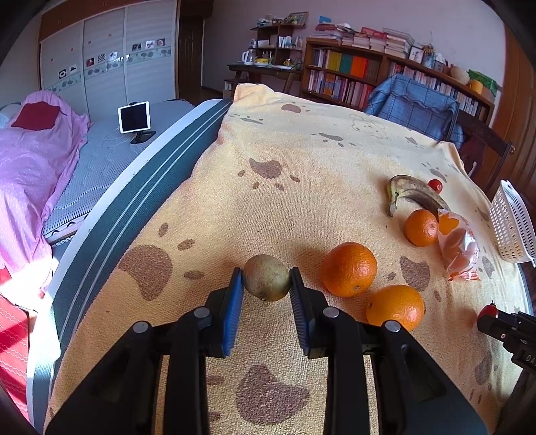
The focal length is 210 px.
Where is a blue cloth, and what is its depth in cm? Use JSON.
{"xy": [412, 107], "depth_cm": 83.4}
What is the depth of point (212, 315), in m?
0.076
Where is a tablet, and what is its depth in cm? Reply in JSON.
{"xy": [134, 117], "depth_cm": 89.3}
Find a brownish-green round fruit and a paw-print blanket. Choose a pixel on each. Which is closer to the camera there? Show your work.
Brownish-green round fruit: at (266, 282), depth ≈ 10.6 cm
Paw-print blanket: at (302, 161), depth ≈ 25.2 cm
Compare the depths: 10.6 < 25.2
Closer: brownish-green round fruit
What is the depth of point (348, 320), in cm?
6.9
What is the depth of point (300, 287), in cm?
9.7
